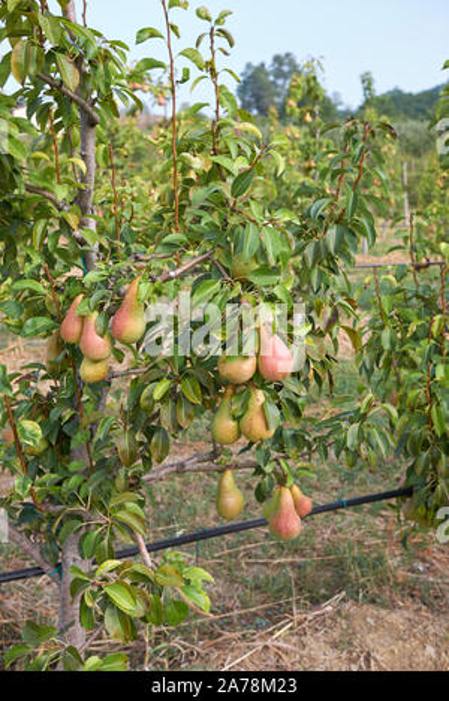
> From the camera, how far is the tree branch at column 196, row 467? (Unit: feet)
6.1 ft
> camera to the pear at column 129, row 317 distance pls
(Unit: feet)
4.8 ft
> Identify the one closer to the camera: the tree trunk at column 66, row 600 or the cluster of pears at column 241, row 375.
the cluster of pears
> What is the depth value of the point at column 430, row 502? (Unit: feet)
7.0 ft
